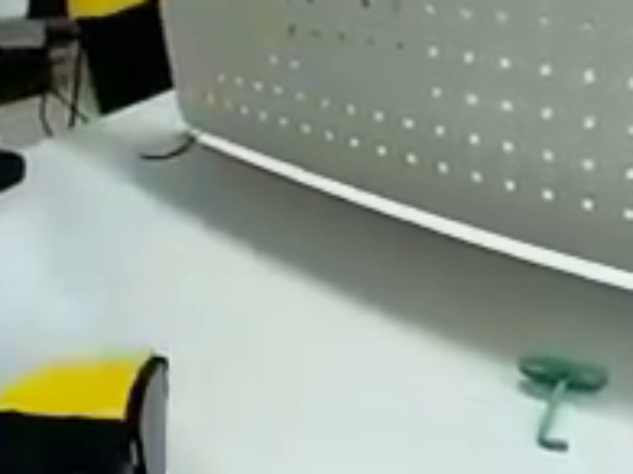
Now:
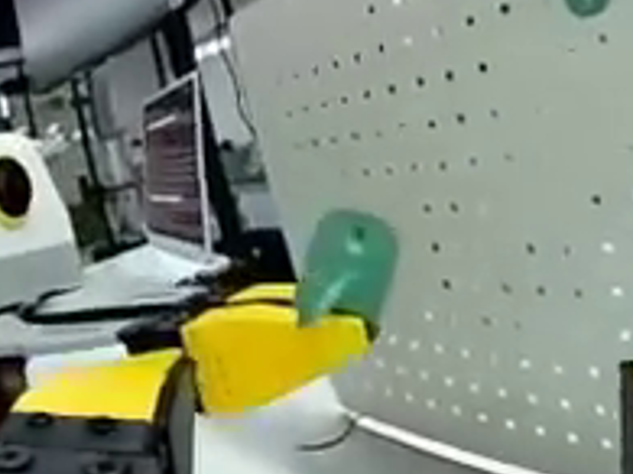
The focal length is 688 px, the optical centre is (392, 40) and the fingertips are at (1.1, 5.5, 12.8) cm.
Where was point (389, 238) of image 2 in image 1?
out of view
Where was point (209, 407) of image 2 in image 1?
[72, 6]
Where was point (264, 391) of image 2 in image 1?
[108, 2]
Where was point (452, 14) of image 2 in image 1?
out of view
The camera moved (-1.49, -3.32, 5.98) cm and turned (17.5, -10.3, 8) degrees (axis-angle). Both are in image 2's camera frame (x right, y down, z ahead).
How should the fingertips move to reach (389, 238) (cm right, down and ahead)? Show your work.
In image 1: out of view, so can't triangulate
Depth ≈ 18.3 cm
Right of the camera = (x - centre x) · depth / focal length = (389 - 392) · 18.3 / 688 = -0.1 cm
Down from the camera = (y - centre y) · depth / focal length = (238 - 40) · 18.3 / 688 = 5.3 cm
Offset = (right, down, depth) - fingertips = (-0.1, 5.3, 18.3) - (1.1, 5.5, 12.8) = (-1.2, -0.2, 5.5) cm
Between the fingers? no
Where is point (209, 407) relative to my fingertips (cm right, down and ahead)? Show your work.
In image 1: (72, 6)
Lens distortion: too large to triangulate
Depth ≈ 16.1 cm
Right of the camera ≈ -4.9 cm
Down from the camera ≈ 9.9 cm
Offset = (right, down, depth) - fingertips = (-4.9, 9.9, 16.1) - (1.1, 5.5, 12.8) = (-6.0, 4.4, 3.3) cm
Between the fingers? no
